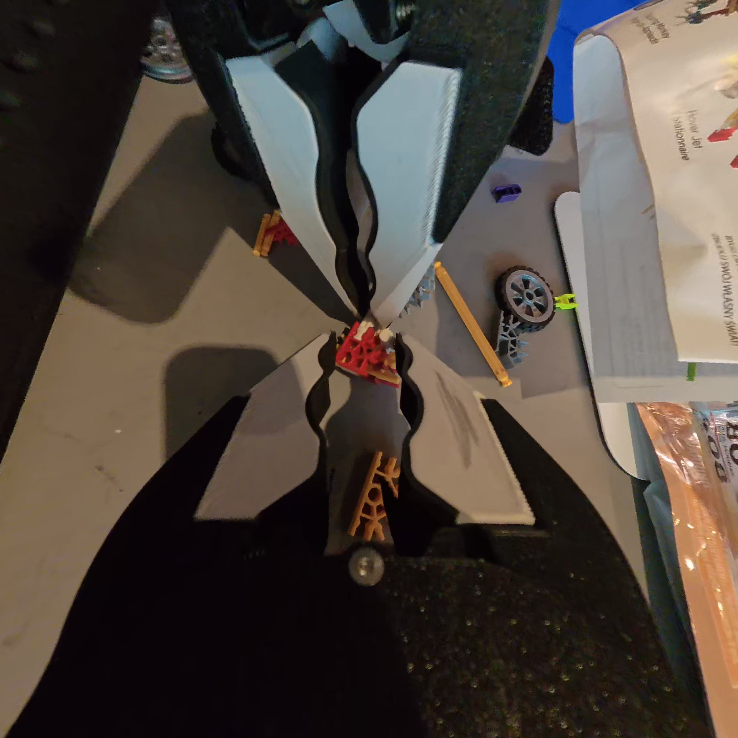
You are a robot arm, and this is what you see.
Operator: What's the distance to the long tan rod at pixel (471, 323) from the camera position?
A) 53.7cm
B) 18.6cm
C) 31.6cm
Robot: B
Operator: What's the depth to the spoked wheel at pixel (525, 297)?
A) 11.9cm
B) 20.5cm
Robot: B
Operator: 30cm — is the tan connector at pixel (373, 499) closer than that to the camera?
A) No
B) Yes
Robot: B
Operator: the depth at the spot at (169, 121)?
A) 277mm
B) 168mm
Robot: B
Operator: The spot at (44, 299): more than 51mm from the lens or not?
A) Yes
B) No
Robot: A
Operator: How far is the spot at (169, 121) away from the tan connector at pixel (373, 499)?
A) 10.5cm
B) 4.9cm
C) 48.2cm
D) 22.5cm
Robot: D
